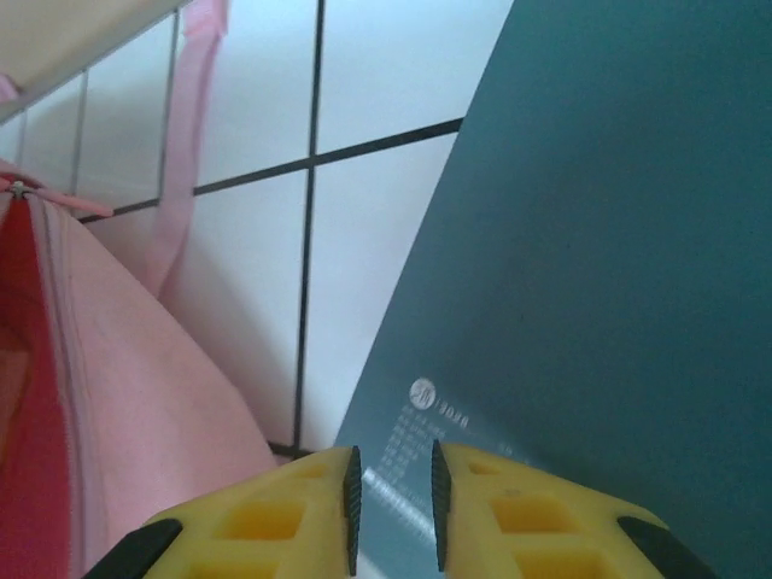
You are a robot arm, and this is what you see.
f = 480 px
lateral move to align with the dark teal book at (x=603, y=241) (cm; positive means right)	+4
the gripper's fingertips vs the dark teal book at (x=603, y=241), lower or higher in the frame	lower
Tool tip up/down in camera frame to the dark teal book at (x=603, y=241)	up
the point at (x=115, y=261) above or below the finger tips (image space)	above
